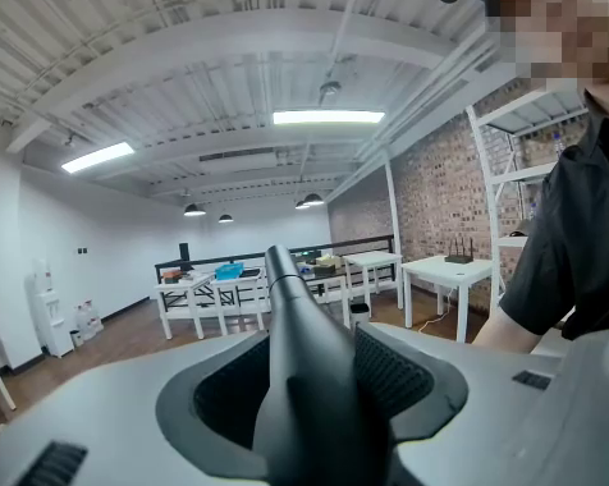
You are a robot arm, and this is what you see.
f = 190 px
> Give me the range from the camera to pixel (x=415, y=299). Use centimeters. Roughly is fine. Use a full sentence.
From the lens, pixel (x=415, y=299) is about 252cm away.
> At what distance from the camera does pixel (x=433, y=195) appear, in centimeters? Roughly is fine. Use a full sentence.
Pixel (x=433, y=195) appears at a camera distance of 226cm.
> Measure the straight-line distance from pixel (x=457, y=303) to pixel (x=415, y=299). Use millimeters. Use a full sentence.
The vector from pixel (x=457, y=303) to pixel (x=415, y=299) has a length of 617mm.
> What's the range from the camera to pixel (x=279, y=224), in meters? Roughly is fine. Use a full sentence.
The estimated depth of pixel (x=279, y=224) from the camera is 5.51m.
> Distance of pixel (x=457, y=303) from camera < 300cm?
yes
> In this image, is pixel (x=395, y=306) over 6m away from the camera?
no
